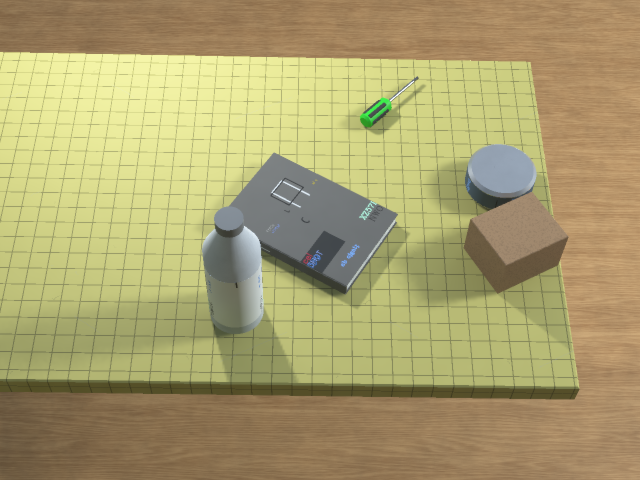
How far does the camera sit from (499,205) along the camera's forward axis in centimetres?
129.7

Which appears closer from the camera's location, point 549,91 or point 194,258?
point 194,258

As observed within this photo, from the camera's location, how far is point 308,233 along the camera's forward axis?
1263mm

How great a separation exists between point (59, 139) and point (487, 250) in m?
0.567

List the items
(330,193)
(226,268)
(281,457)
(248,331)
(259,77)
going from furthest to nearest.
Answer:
(281,457) > (259,77) > (330,193) > (248,331) > (226,268)

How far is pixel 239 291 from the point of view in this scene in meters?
1.130

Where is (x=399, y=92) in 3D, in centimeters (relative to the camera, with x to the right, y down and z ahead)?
(10.6, -19.6, 140.3)

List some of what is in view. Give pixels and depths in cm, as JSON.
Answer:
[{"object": "screwdriver", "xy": [380, 108], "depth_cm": 137.6}, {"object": "book", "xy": [313, 222], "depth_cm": 127.3}]

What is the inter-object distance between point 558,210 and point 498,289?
954 mm

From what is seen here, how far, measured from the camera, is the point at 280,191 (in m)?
1.298

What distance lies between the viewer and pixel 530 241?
1210 millimetres

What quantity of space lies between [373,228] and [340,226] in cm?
4.0

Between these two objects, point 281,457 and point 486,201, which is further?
point 281,457

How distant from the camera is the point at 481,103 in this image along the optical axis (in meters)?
1.413

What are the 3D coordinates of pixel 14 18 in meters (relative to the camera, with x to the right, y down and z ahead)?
(-0.701, -0.508, 2.421)

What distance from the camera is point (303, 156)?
135.4 centimetres

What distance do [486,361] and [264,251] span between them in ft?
0.962

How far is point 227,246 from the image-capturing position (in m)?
1.084
